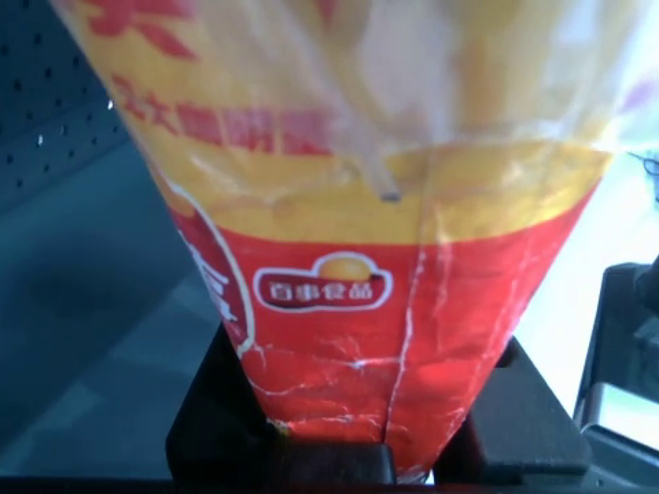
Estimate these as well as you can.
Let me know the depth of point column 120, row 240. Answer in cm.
32.7cm.
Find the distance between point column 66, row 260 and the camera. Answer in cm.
30.3cm.
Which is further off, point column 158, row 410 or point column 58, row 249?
Point column 58, row 249.
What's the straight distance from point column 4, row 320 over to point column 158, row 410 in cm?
11.1cm.
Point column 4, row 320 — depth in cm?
26.2cm.
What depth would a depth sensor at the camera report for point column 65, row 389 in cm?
24.5cm.
